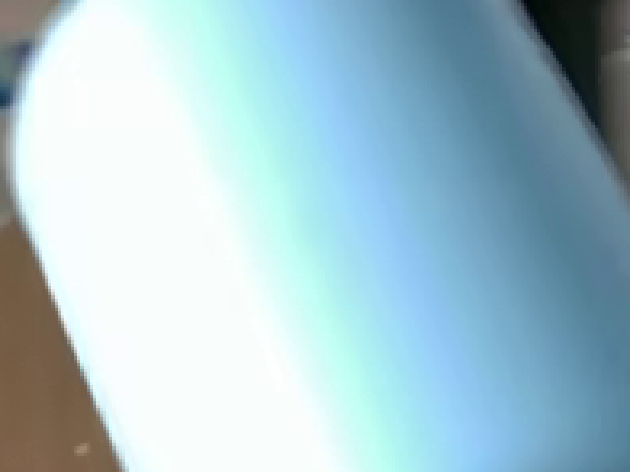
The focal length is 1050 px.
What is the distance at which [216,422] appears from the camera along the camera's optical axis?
0.329 feet

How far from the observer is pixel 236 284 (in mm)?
102

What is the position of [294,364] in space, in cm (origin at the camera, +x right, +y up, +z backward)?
(-0.2, -1.2, -9.6)

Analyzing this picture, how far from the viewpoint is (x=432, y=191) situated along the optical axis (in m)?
0.101

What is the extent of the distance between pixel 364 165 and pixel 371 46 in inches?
0.65

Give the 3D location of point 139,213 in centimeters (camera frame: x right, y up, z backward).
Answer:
(-1.8, 0.2, -11.2)

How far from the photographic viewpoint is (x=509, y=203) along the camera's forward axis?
0.101m

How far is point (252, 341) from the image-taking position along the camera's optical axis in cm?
10.0

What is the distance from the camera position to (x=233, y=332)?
0.101 m

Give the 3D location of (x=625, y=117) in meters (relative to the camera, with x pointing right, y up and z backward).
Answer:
(0.196, 0.074, -0.656)

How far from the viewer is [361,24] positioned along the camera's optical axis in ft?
0.376

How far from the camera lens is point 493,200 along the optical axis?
0.101 m

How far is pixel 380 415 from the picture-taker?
9.1 centimetres
